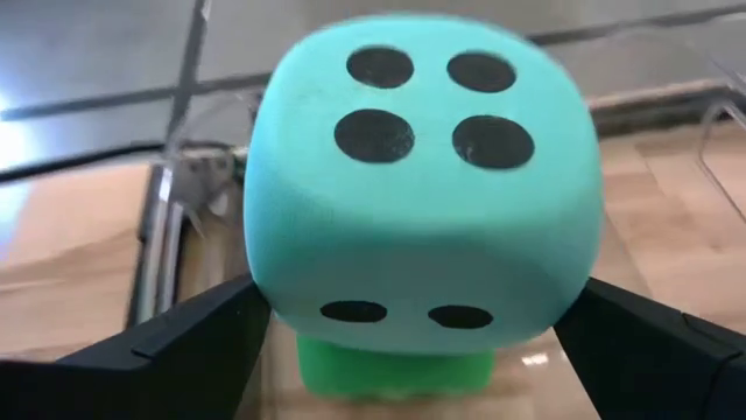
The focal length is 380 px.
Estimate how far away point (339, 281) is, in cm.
8.0
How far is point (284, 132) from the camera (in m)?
0.074
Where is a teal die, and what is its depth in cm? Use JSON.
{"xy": [423, 208], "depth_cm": 6.7}
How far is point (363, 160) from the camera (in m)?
0.071
